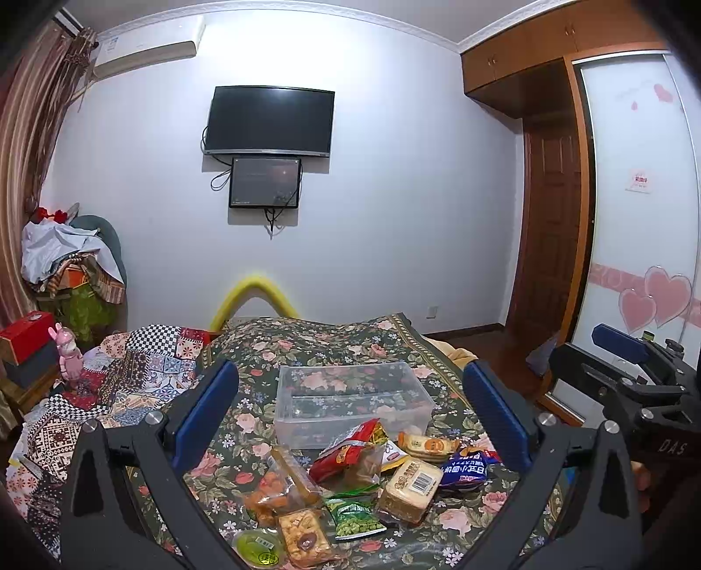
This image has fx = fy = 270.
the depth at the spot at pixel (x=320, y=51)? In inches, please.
50.0

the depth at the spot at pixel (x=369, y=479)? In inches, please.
10.4

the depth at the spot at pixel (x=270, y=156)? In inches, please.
52.6

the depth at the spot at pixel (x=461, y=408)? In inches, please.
18.2

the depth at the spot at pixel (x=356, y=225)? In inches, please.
65.0

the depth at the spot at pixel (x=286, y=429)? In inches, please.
13.8

